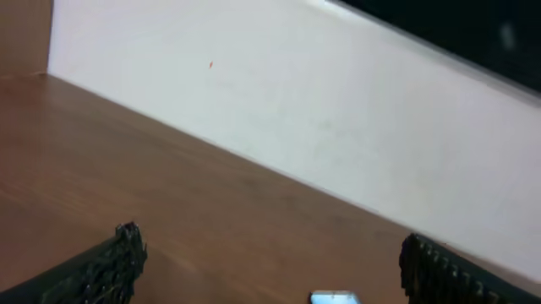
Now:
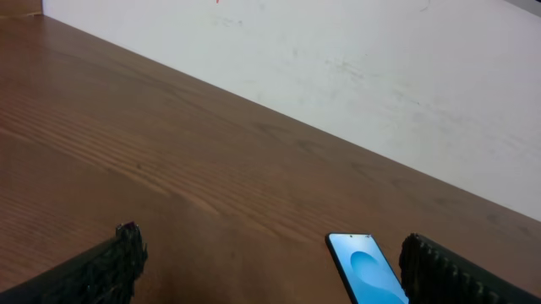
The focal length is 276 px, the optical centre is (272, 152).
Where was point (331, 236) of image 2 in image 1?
[313, 297]
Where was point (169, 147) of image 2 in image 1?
[157, 204]
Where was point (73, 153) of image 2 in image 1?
[63, 213]
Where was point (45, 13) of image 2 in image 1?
[49, 73]
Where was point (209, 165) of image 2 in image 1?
[194, 223]
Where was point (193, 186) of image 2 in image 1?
[177, 245]
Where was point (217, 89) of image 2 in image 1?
[207, 143]
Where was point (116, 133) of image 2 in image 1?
[106, 191]
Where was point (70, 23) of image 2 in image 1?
[73, 81]
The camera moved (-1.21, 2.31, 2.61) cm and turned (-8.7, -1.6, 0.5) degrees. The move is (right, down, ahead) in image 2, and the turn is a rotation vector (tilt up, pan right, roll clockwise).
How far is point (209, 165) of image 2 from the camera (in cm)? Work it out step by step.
Same point in image 1: (194, 223)
Lens distortion: small
With the camera's turn undone = (194, 223) rotated by (8.7, 1.6, -0.5) degrees = (205, 180)
Shift in y = 180 − 165 = 15 px
Pixels from centre = 180 − 152 = 28 px
Depth = (focal length × move down − pixels from centre × move ahead) ÷ shift = (276 × 2.31 − 28 × 2.61) ÷ 15 = (637.56 − 73.08) ÷ 15 = 564.48 ÷ 15 = 37.6 cm
